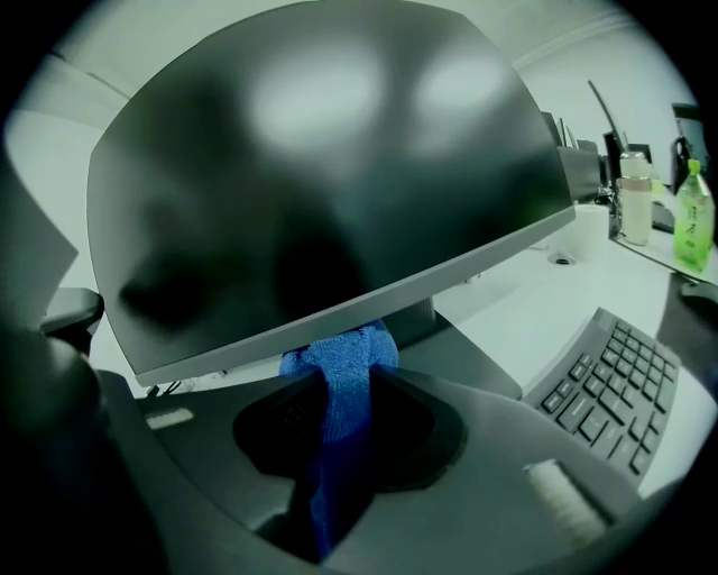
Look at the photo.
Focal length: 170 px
Q: what is distance of pixel <275, 193> to the camera
1: 6 cm
2: 8 cm
3: 12 cm
4: 16 cm
A: 2
Q: Where along the depth axis is pixel <311, 136>, counting from the camera?
1: 5 cm
2: 8 cm
A: 2
Q: What's the range from the camera to pixel <374, 224>?
1: 16 cm
2: 47 cm
3: 9 cm
4: 27 cm
A: 3
Q: In terms of distance from the camera, by what margin does pixel <497, 354> exceed pixel <327, 171>?
1: 10 cm
2: 6 cm
A: 1
Q: Tell me if pixel <362, 240> is beyond 20 cm from the camera.
1: No
2: Yes
A: 1
Q: How much is the distance from pixel <275, 193> to pixel <491, 330>?
1: 21 cm
2: 31 cm
A: 2
